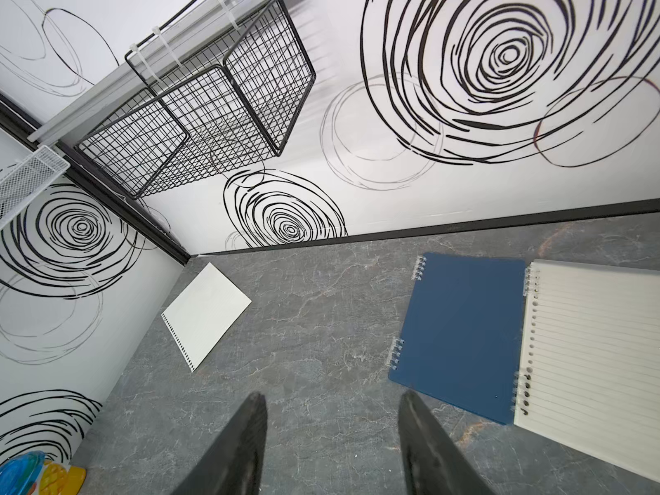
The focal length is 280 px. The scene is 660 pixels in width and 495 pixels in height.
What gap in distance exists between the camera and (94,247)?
2.337 feet

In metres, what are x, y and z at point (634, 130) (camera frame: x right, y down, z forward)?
(0.387, -0.138, 0.347)

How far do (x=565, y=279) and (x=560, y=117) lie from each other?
20.0 centimetres

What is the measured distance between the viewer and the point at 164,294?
2.779 ft

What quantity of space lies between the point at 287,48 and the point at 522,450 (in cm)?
52.5

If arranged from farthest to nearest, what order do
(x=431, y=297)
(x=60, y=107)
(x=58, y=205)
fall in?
(x=58, y=205)
(x=60, y=107)
(x=431, y=297)

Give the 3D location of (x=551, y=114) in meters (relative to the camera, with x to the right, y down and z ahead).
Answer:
(0.291, -0.163, 0.360)

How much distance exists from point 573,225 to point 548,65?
22.1cm

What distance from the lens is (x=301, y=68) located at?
0.375 metres

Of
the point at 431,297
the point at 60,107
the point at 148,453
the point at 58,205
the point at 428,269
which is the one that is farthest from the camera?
the point at 58,205

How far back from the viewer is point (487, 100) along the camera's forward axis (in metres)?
0.368

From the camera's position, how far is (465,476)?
60 mm

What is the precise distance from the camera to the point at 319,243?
0.645m

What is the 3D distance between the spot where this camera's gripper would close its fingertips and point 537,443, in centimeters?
33.7

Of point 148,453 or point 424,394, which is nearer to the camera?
point 424,394

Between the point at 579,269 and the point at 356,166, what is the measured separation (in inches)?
14.15

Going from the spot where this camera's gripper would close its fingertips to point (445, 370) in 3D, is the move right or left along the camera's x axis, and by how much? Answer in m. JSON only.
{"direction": "right", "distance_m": 0.156}

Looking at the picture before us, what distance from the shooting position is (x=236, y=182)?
2.045 feet

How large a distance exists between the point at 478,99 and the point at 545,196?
0.650 feet

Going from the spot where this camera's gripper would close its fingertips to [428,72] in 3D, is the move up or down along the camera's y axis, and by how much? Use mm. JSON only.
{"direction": "up", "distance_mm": 265}

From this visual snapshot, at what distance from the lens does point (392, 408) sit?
1.245ft

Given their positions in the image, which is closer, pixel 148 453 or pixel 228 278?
pixel 148 453

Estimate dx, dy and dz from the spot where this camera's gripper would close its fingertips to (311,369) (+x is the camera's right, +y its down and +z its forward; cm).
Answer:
(-3.2, 14.0, 37.0)

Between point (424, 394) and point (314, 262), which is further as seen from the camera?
point (314, 262)

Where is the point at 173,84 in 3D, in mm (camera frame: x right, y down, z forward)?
(-233, -227, 414)

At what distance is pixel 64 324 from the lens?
64.9 centimetres

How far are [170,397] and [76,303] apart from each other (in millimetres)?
345
